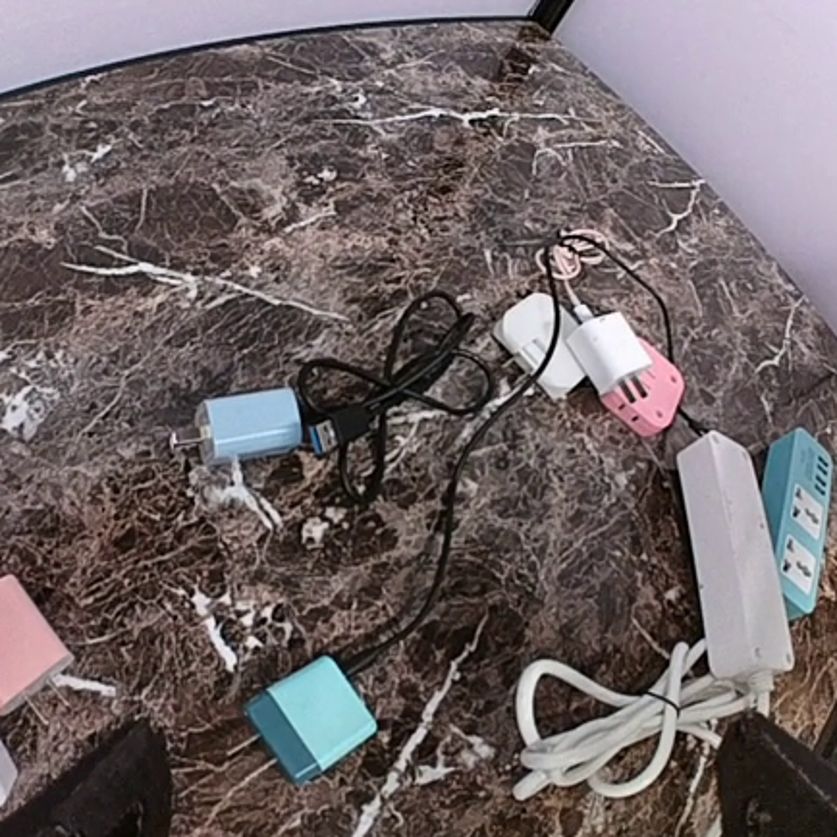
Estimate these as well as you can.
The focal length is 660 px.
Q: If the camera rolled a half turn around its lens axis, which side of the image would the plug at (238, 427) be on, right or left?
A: right
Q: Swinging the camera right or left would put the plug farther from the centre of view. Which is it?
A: right
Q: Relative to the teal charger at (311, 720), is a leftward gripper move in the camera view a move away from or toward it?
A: toward
